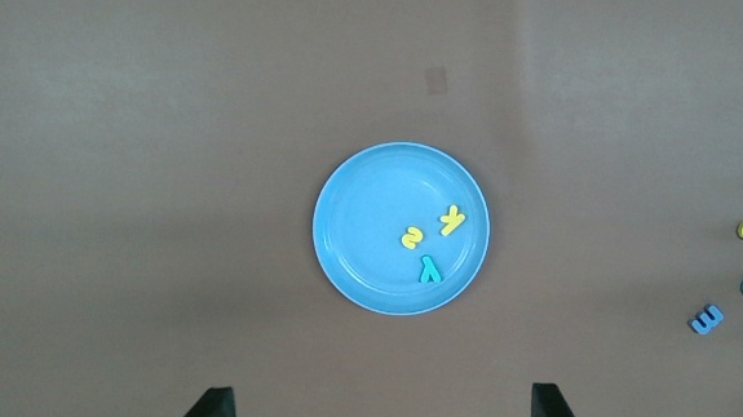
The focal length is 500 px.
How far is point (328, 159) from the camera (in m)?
0.575
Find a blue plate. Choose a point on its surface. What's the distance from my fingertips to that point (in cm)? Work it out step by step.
Where the fingertips would meet: at (386, 395), depth ≈ 16.4 cm
Blue plate: at (394, 187), depth ≈ 57.7 cm
Ahead = object depth - fingertip depth = 57.7 - 16.4 = 41.3 cm
Right of the fingertips ≈ -1.6 cm
Down from the fingertips ≈ -8.3 cm
Total distance = √(ahead² + right² + down²) = √(41.3² + (-1.6)² + (-8.3)²) = 42.2 cm
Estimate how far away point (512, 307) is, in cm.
60.6
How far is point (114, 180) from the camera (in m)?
0.569
